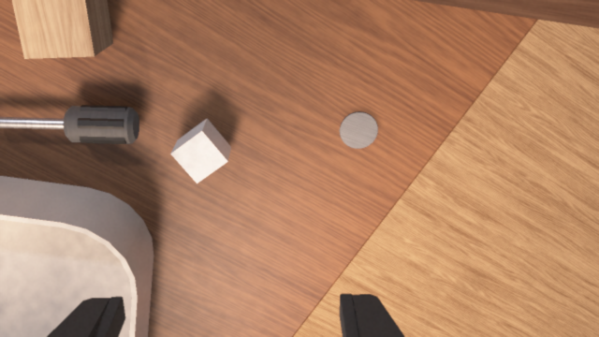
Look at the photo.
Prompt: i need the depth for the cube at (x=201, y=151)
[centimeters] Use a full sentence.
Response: The picture puts the cube at (x=201, y=151) at a depth of 36.7 centimeters.

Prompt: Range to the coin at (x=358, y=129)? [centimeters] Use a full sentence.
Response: From where the picture was taken, the coin at (x=358, y=129) is about 38.8 centimeters away.

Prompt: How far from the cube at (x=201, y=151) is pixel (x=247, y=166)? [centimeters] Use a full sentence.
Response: As the crow flies, pixel (x=247, y=166) to the cube at (x=201, y=151) is 4.3 centimeters.

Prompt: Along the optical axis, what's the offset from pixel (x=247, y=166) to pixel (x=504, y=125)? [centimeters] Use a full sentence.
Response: The distance from the camera to pixel (x=504, y=125) exceeds that to pixel (x=247, y=166) by 88.7 centimeters.

